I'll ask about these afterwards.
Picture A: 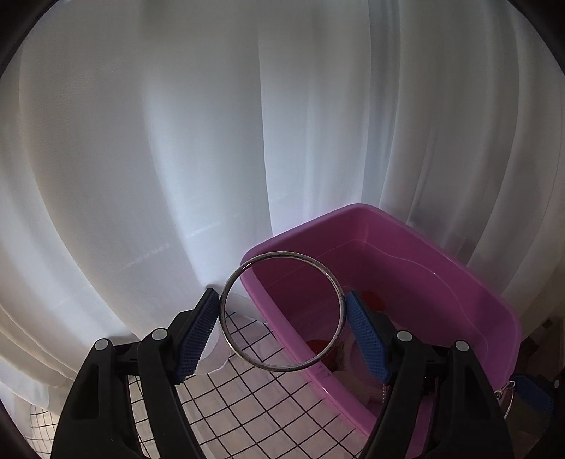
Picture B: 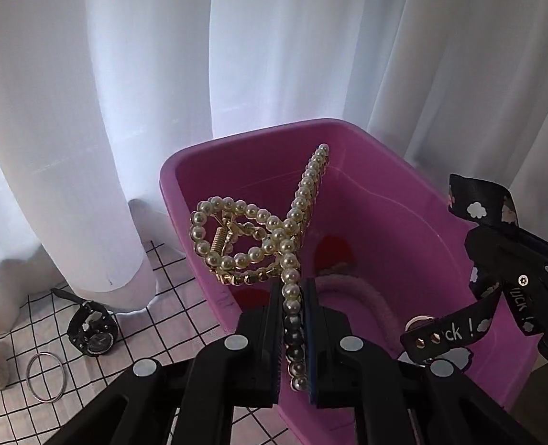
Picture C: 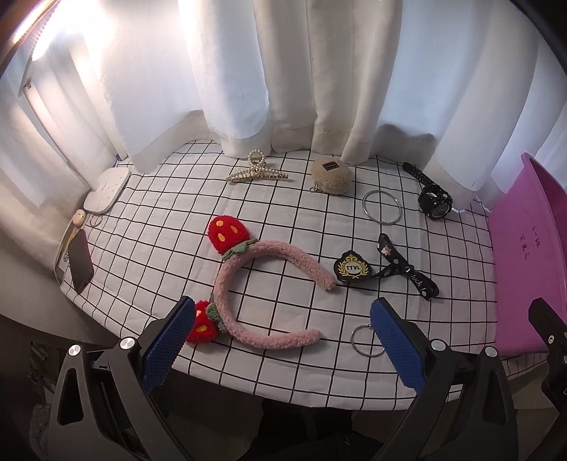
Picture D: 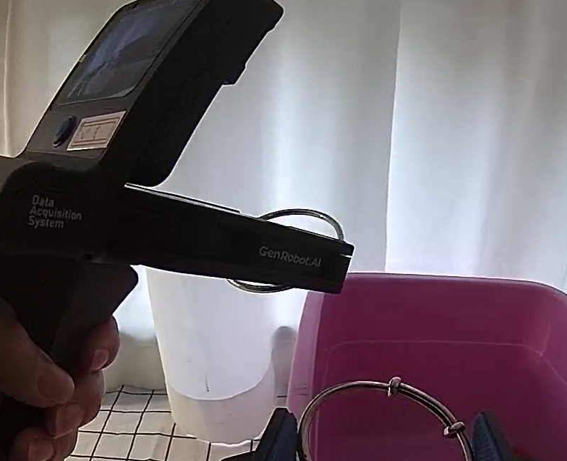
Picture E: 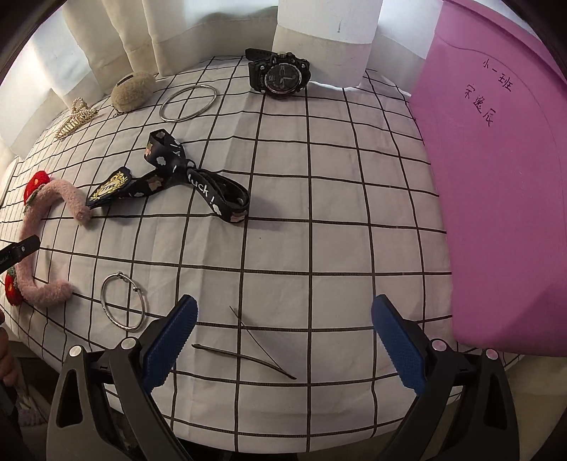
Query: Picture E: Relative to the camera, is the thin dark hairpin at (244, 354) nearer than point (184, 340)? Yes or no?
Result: No.
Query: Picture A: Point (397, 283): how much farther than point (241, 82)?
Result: 6.8 inches.
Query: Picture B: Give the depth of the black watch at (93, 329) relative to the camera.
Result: 10.8 inches.
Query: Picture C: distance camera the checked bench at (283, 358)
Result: 9.9 inches.
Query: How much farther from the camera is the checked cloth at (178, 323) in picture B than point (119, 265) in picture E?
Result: 8.1 inches.
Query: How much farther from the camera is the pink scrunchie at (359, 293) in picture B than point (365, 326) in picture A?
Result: 11.7 inches.
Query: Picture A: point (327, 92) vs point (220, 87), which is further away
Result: Point (327, 92).
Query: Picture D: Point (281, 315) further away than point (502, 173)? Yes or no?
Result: Yes.
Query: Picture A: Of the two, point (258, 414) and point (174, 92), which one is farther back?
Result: Point (258, 414).
